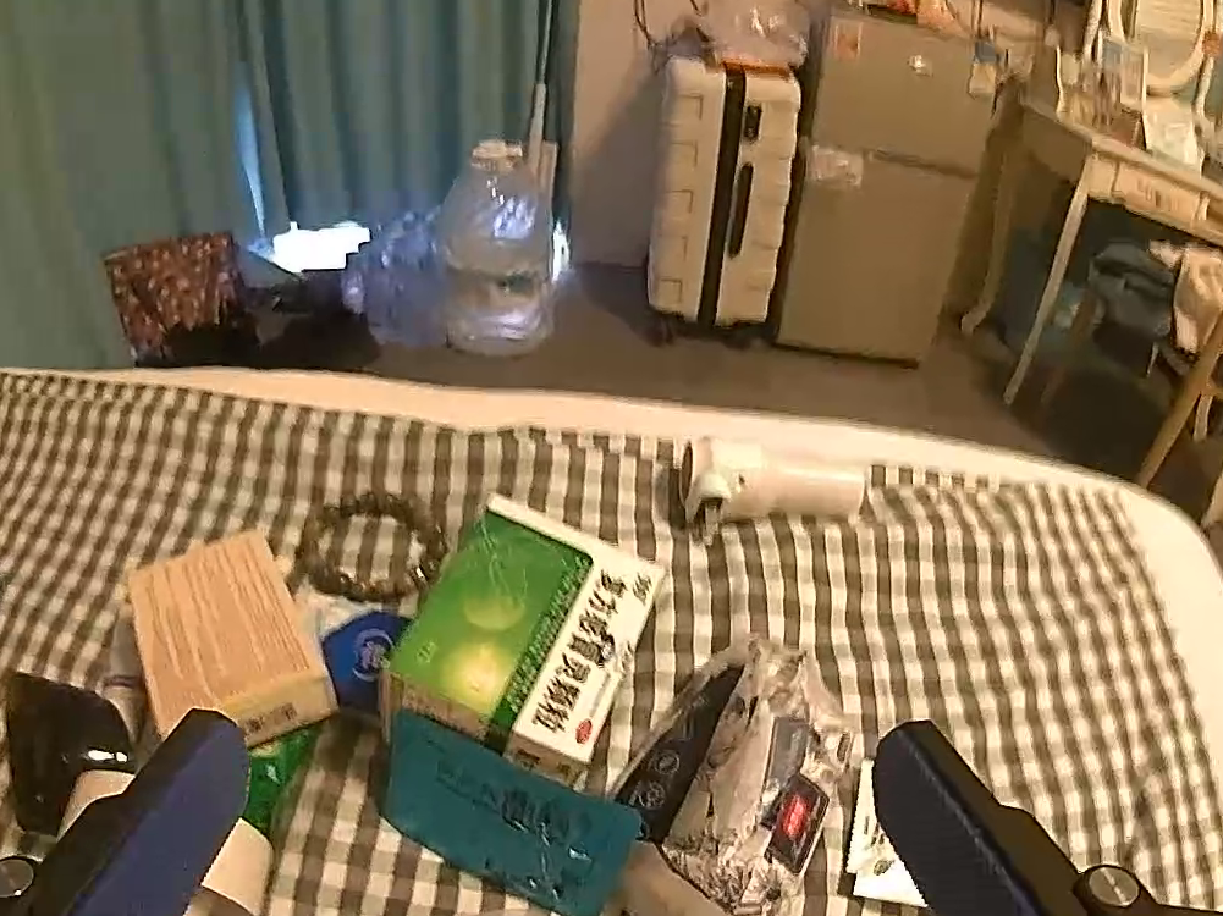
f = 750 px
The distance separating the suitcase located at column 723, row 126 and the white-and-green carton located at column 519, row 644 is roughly 142 cm.
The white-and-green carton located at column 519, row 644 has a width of 8 cm.
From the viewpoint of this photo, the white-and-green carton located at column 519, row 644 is 26 cm away.
